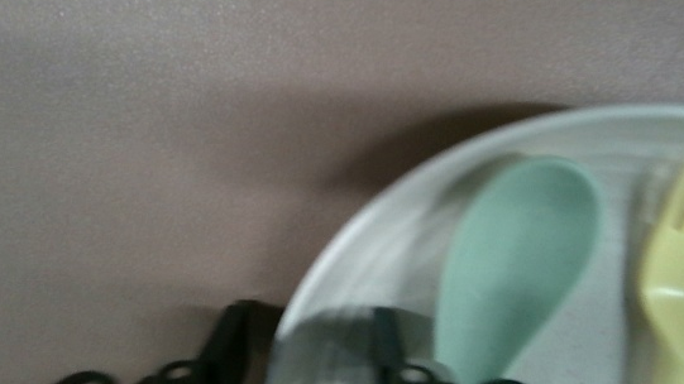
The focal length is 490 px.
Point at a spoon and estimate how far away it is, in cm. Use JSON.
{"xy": [526, 238], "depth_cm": 14.2}
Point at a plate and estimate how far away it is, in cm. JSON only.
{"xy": [588, 361], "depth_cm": 15.1}
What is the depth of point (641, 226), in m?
0.144
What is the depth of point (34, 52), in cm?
14.1
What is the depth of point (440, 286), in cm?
14.6
